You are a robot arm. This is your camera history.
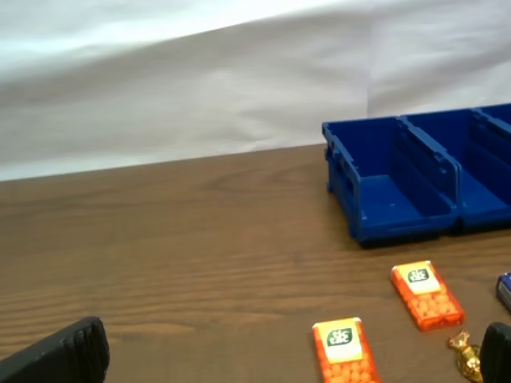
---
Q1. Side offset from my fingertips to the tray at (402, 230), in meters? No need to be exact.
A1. right 0.10 meters

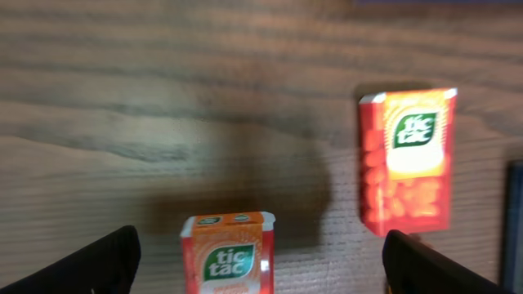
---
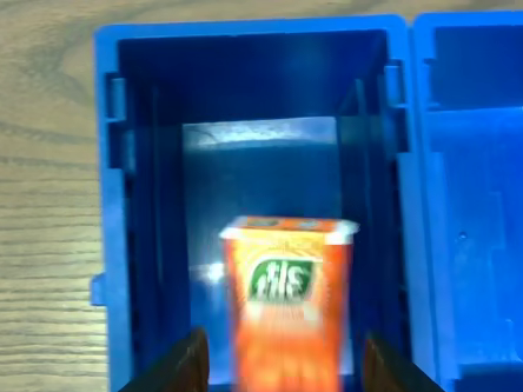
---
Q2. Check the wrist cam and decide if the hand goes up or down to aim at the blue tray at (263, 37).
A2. up

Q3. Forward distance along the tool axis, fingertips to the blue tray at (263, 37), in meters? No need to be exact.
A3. about 0.06 meters

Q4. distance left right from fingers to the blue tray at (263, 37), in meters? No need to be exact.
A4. left 0.01 meters

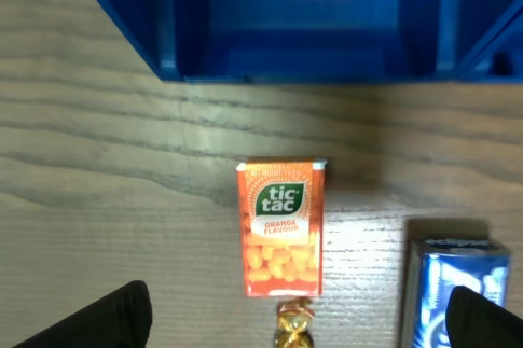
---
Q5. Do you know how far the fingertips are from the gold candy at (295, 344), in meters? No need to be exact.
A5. about 0.09 meters

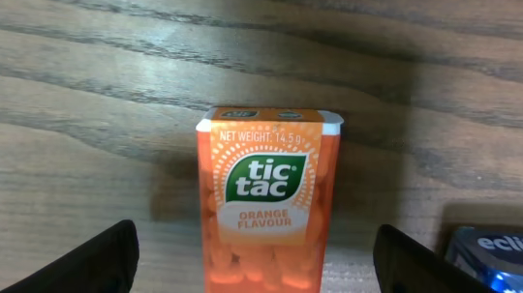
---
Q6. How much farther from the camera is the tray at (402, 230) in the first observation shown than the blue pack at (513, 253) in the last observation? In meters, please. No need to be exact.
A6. 0.29 meters

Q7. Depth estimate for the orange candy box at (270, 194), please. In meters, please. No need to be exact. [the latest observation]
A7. about 0.09 meters

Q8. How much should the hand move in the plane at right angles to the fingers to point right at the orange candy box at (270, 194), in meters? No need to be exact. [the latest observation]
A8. right 0.01 meters, up 0.02 meters

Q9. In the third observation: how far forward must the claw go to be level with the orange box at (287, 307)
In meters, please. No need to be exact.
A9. about 0.04 meters

